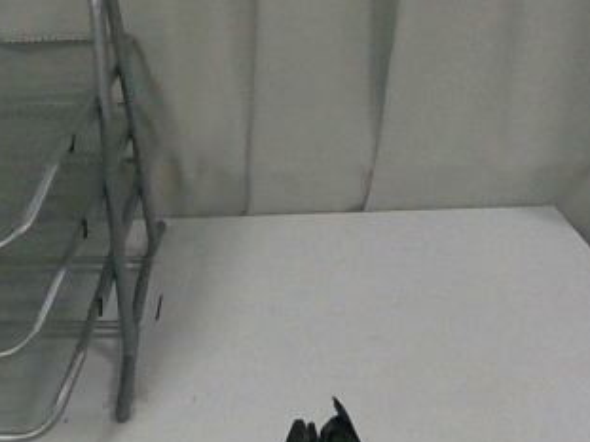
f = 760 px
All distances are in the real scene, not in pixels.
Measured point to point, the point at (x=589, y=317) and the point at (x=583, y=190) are 0.20 m apart.
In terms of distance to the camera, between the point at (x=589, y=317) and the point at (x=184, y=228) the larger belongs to the point at (x=184, y=228).
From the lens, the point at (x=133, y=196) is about 0.64 m away.
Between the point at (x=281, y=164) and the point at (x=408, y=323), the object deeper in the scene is the point at (x=281, y=164).
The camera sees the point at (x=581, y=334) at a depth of 0.59 m.
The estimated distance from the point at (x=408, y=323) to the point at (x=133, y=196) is 0.25 m.
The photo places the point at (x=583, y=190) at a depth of 0.77 m.
